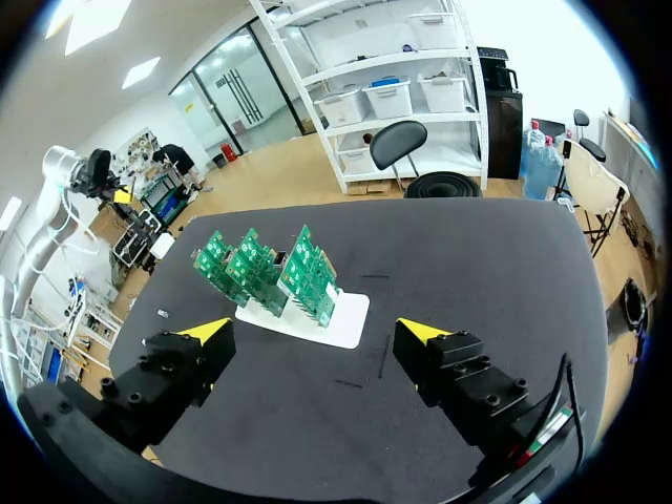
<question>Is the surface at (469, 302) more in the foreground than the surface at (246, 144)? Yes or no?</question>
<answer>Yes.</answer>
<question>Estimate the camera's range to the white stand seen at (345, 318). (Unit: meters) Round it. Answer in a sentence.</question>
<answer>In this image, the depth of the white stand seen at (345, 318) is roughly 0.3m.</answer>
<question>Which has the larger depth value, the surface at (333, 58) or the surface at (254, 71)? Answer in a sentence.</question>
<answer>Between the surface at (333, 58) and the surface at (254, 71), the more distant from the lens is the surface at (254, 71).</answer>
